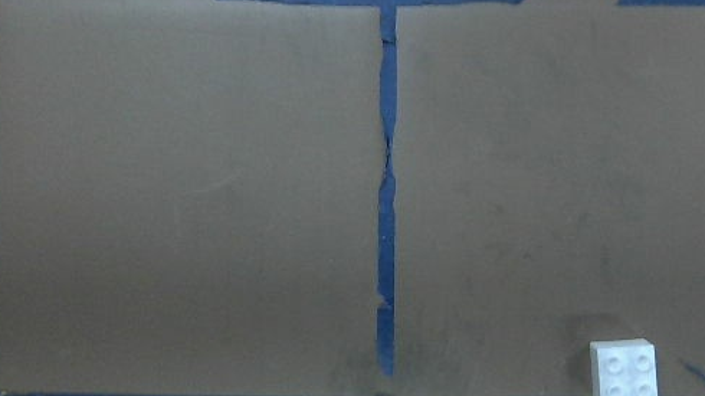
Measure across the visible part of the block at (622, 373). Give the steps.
Actual size: about 3.5 cm
Endpoints: (591, 375), (656, 371)
Size in the image = sqrt((656 - 591)^2 + (375 - 371)^2) = 65 px
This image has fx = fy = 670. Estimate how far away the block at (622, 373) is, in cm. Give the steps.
Distance = focal length * actual size / size in the image = 670 * 3.5 / 65 = 36.1 cm
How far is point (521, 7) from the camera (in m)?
0.39
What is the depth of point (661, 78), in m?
0.39
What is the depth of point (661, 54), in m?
0.39
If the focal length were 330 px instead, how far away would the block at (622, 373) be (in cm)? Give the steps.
Distance = focal length * actual size / size in the image = 330 * 3.5 / 65 = 17.8 cm
